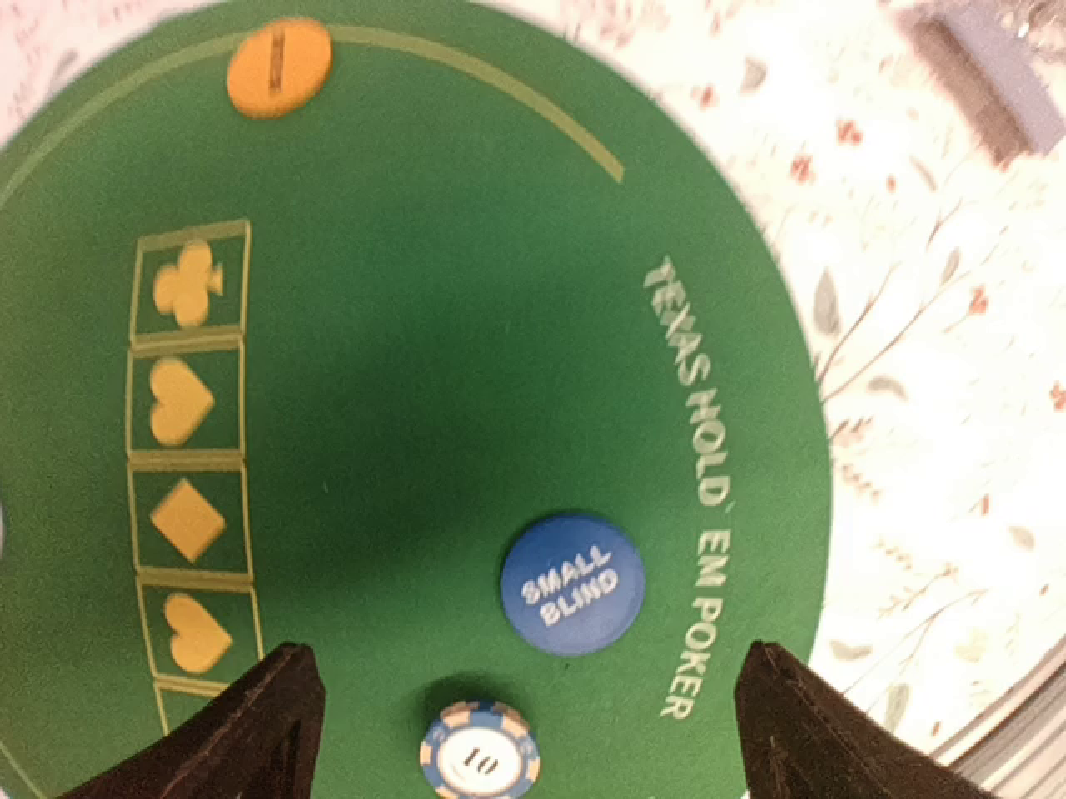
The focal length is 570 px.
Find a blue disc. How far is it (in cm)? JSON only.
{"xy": [572, 581], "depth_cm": 16.9}
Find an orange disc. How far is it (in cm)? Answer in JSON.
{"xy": [278, 67], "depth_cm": 18.4}
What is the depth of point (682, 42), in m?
0.188
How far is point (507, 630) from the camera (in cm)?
17.2
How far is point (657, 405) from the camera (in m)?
0.177
